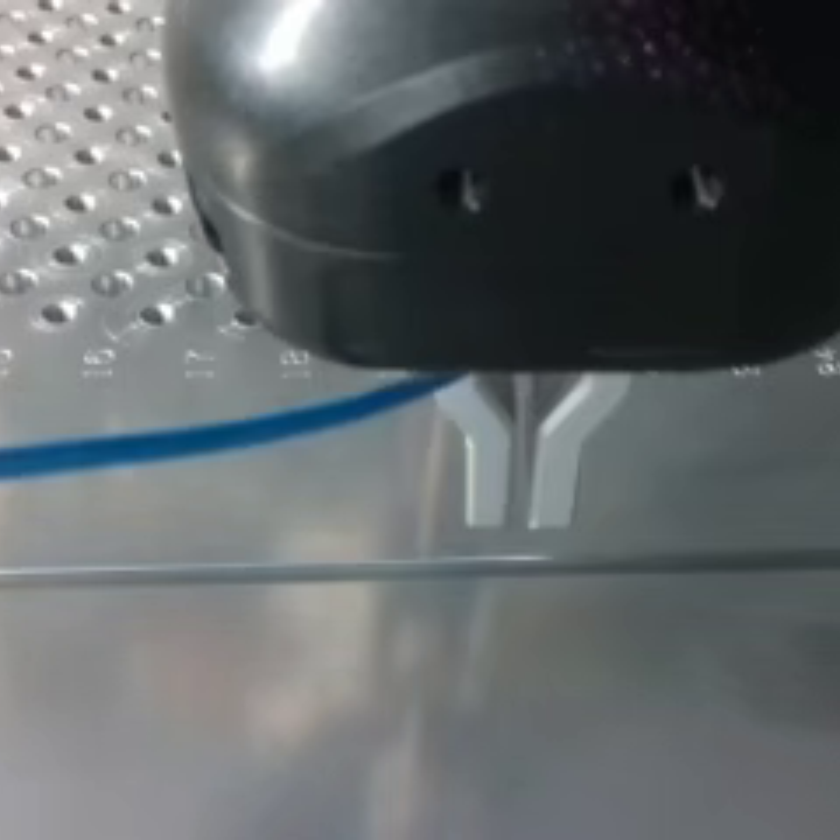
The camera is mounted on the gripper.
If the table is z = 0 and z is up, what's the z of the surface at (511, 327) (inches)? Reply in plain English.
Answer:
Relative to the table, the height of the surface at (511, 327) is 3.7 in.
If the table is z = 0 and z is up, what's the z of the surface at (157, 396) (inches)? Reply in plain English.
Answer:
Measured up from the table, the surface at (157, 396) is at 0.0 in.
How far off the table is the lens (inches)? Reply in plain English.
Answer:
The camera is 6.1 in above the table.
